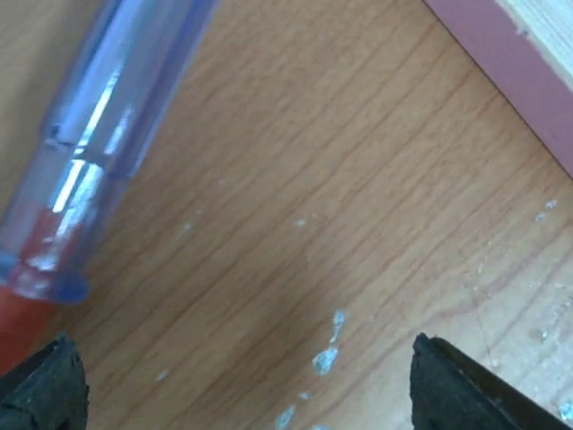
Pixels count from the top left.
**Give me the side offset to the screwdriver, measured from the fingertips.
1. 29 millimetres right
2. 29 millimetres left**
2. 29 millimetres left

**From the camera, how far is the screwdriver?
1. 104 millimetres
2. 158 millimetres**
1. 104 millimetres

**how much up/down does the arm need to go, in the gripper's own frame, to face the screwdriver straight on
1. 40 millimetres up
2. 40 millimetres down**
1. 40 millimetres up

